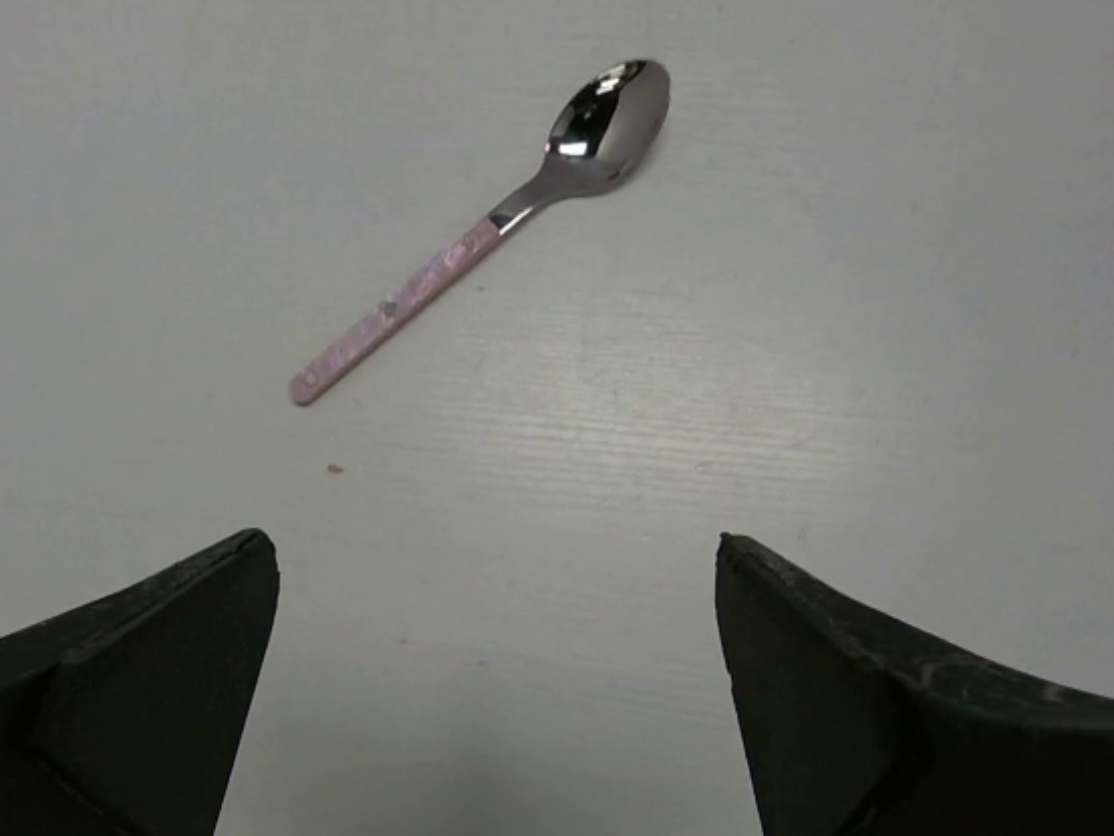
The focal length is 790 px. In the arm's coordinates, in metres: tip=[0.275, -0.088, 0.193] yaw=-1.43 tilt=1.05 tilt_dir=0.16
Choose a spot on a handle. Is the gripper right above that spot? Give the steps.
Handle: pixel (323, 373)
Going straight down, the gripper lands at: (524, 576)
Error right in the picture ≈ -0.087 m
Error up in the picture ≈ 0.086 m
Picture right, in the arm's axes = (cos(yaw), sin(yaw)) = (cos(-1.43), sin(-1.43)) = (0.140, -0.990)
Picture up, in the arm's axes = (-sin(yaw), cos(yaw)) = (0.990, 0.140)
Move = error right × picture right + error up × picture up = -0.087 × (0.140, -0.990) + 0.086 × (0.990, 0.140) = (0.073, 0.098) m
Goal = tip + move = (0.275, -0.088) + (0.073, 0.098) = (0.348, 0.010) m
Distance to move = √(0.073² + 0.098²) = 0.122 m
Lined up (within 0.02 m)? 0.122 ≥ 0.02, so no
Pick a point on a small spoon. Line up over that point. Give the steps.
Small spoon: pixel (605, 131)
Going straight down, the gripper lands at: (524, 576)
Error right in the picture ≈ 0.034 m
Error up in the picture ≈ 0.182 m
Picture right, in the arm's axes = (cos(yaw), sin(yaw)) = (cos(-1.43), sin(-1.43)) = (0.140, -0.990)
Picture up, in the arm's axes = (-sin(yaw), cos(yaw)) = (0.990, 0.140)
Move = error right × picture right + error up × picture up = 0.034 × (0.140, -0.990) + 0.182 × (0.990, 0.140) = (0.185, -0.008) m
Goal = tip + move = (0.275, -0.088) + (0.185, -0.008) = (0.460, -0.096) m
Distance to move = √(0.185² + (-0.008)²) = 0.185 m
Lined up before moving (within 0.02 m)? 0.185 ≥ 0.02, so no
